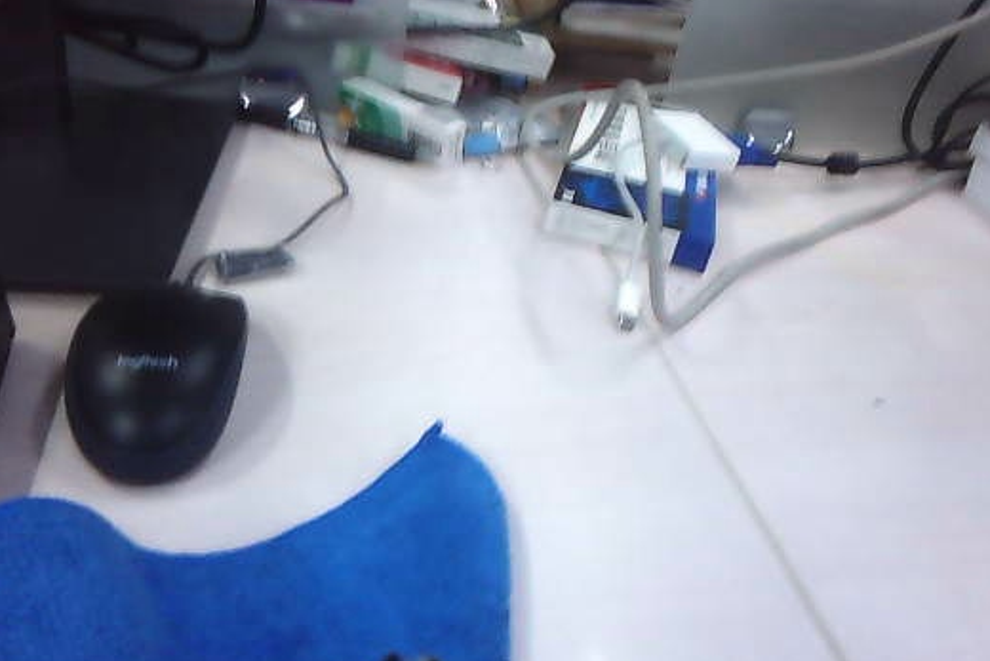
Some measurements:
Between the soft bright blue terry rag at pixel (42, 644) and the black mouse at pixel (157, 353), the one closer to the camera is the soft bright blue terry rag.
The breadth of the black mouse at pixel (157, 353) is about six centimetres.
